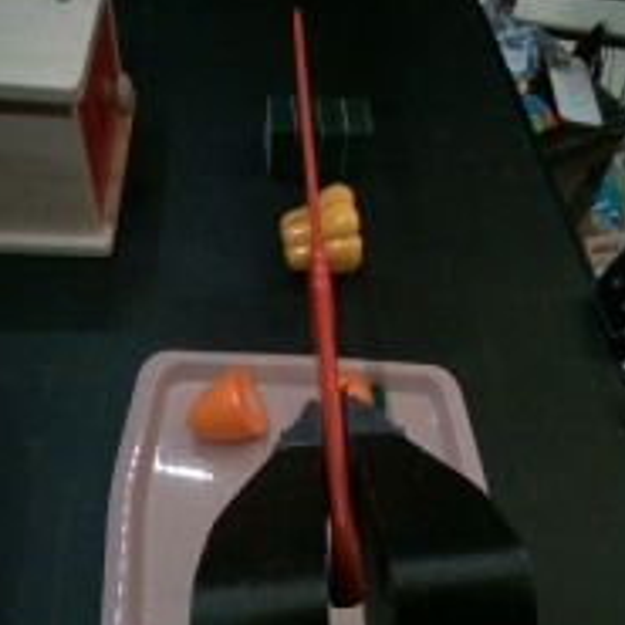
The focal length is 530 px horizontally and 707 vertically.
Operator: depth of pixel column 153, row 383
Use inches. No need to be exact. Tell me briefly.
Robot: Roughly 13 inches from the viewpoint.
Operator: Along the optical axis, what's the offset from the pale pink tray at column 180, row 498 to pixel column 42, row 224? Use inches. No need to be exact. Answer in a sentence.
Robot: It's 3 inches farther away.
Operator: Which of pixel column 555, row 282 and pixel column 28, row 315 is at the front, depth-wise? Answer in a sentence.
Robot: It looks like pixel column 28, row 315 is nearer.
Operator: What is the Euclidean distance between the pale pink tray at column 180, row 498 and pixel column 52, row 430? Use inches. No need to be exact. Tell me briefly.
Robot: roughly 3 inches
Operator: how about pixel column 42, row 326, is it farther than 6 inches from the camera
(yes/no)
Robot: yes
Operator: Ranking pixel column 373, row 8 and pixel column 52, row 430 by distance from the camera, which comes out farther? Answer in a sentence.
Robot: Pixel column 373, row 8 is more distant.
